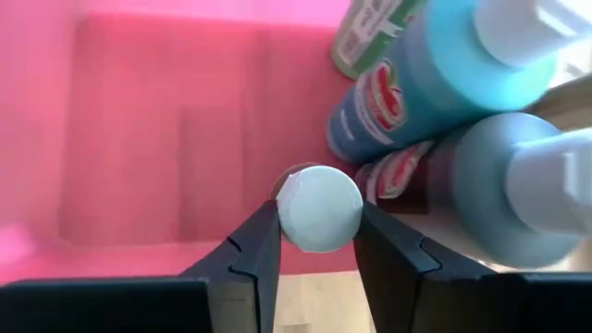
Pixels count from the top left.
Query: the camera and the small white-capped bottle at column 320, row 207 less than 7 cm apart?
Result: No.
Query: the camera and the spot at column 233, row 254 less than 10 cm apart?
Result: Yes.
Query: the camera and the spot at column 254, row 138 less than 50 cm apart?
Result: Yes.
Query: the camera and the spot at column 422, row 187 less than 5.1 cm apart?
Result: No.
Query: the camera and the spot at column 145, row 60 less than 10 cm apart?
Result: No.
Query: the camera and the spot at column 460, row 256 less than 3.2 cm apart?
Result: No.
